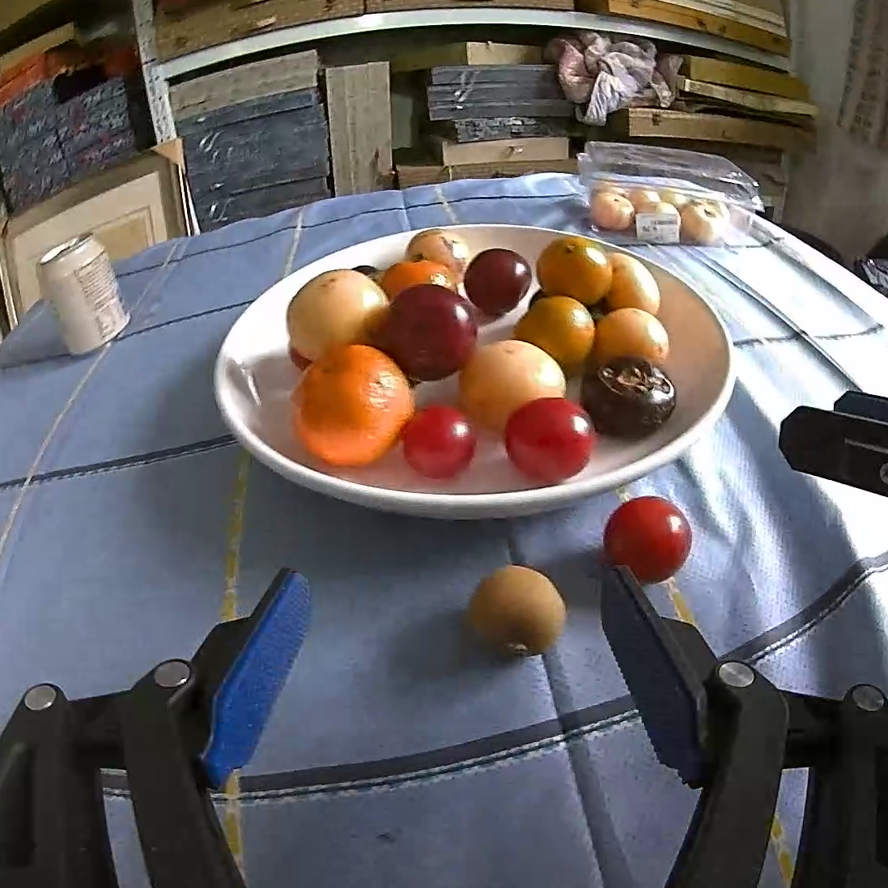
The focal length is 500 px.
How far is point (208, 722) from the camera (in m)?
0.06
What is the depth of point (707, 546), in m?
0.17
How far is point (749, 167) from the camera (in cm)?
115.7
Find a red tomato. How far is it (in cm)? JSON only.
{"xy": [647, 540], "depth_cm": 14.8}
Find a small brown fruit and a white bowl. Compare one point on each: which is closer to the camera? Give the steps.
Small brown fruit: at (517, 611), depth ~ 13.5 cm
White bowl: at (261, 372), depth ~ 23.6 cm
Compare the depths: 13.5 < 23.6
Closer: small brown fruit
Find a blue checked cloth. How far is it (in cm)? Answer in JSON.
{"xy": [74, 542], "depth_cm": 18.3}
